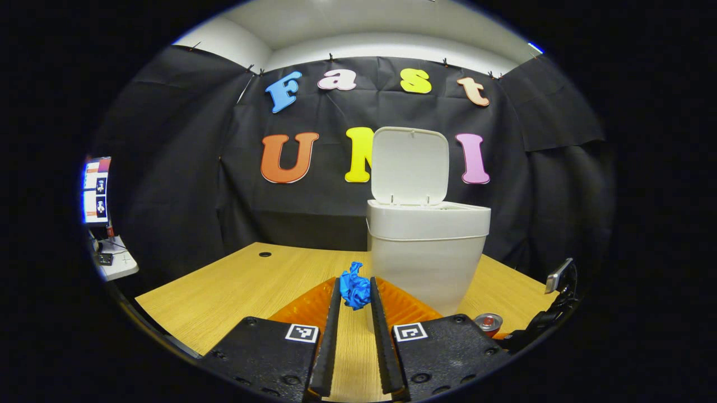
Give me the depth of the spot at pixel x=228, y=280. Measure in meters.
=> 0.357 meters, roughly.
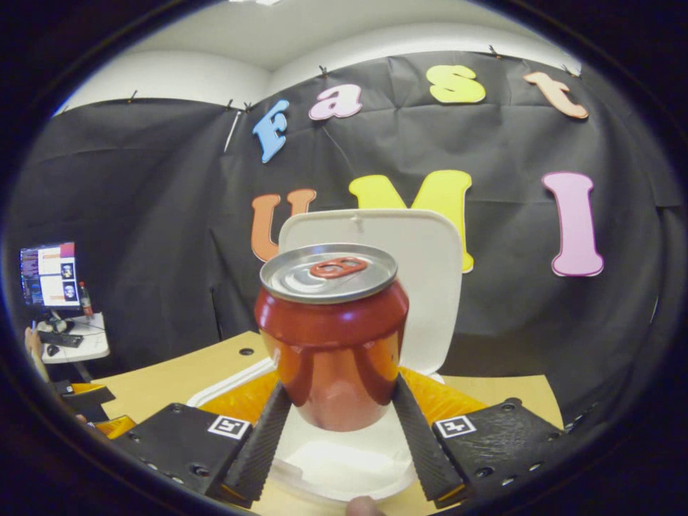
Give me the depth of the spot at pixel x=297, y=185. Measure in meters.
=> 0.763 meters, roughly.
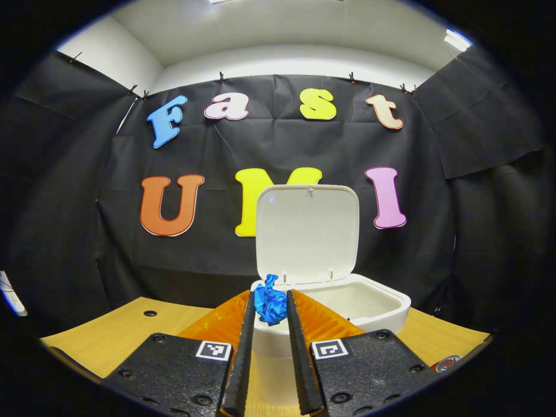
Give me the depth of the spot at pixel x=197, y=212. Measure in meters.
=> 0.693 meters, roughly.
